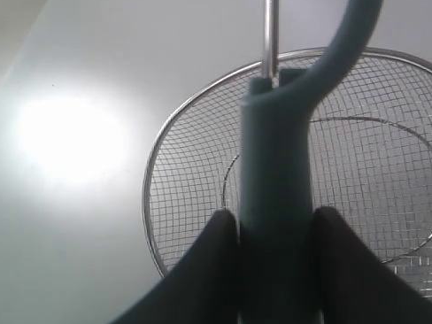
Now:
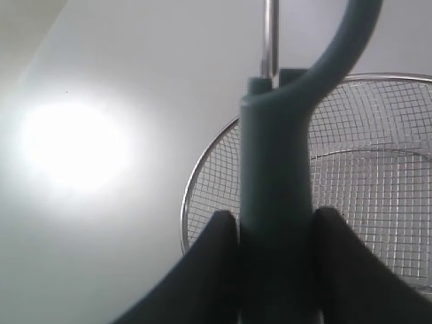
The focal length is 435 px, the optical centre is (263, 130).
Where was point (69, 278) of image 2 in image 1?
[60, 271]
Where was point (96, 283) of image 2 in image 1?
[86, 275]
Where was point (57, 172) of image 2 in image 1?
[46, 166]
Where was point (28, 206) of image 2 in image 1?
[19, 201]
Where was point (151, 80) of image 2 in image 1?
[136, 69]
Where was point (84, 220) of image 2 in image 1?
[73, 213]
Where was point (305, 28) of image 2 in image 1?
[287, 10]
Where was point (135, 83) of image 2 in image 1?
[120, 73]
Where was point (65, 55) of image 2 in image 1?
[51, 47]
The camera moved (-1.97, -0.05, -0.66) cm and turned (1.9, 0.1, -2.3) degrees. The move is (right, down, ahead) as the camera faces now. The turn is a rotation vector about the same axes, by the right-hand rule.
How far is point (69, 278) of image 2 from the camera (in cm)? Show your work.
In image 1: (60, 271)
Lens distortion: small
Without the rotation = (60, 271) rotated by (-1.9, -0.1, 2.3) degrees = (51, 279)
Parallax in x = 51 - 69 = -18 px
Pixels from centre = 51 - 263 = -212 px
Depth = (focal length * move right - pixels from centre * move ahead) / parallax = (435 * (-1.97) - (-212) * (-0.66)) / (-18) = (-856.95 - 139.92) / (-18) = -996.87 / (-18) = 55.4 cm
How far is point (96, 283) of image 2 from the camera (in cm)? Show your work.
In image 1: (86, 275)
Lens distortion: small
Without the rotation = (86, 275) rotated by (-1.9, -0.1, 2.3) degrees = (77, 284)
Parallax in x = 77 - 96 = -19 px
Pixels from centre = 77 - 263 = -186 px
Depth = (focal length * move right - pixels from centre * move ahead) / parallax = (435 * (-1.97) - (-186) * (-0.66)) / (-19) = (-856.95 - 122.76) / (-19) = -979.71 / (-19) = 51.6 cm
